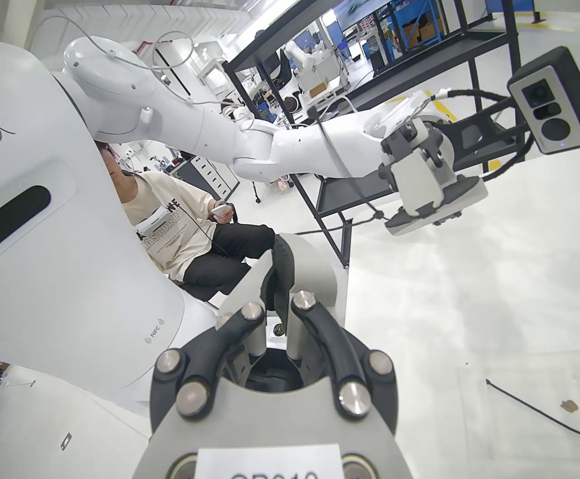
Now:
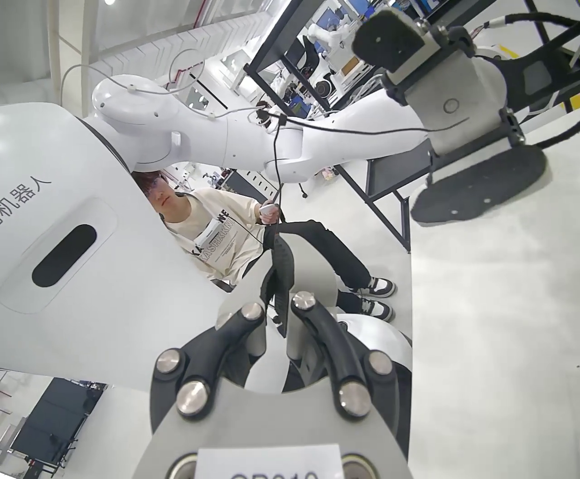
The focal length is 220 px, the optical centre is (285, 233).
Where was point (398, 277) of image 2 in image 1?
hidden
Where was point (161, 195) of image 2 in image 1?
[108, 169]
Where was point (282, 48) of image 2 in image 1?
[262, 56]
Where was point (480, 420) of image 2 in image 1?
hidden
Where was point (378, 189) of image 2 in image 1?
[326, 207]
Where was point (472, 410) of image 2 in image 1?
hidden
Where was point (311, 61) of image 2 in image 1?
[283, 75]
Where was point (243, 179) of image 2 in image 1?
[196, 171]
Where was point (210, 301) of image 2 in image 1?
[157, 291]
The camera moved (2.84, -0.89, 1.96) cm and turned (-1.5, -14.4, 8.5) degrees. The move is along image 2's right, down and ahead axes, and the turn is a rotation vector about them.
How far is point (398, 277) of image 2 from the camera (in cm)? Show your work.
Match in image 1: hidden, so can't triangulate
Depth by eye ≈ 97.9 cm
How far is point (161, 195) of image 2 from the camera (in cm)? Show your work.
Match in image 1: (108, 169)
Lens distortion: too large to triangulate
Depth by eye ≈ 75.8 cm
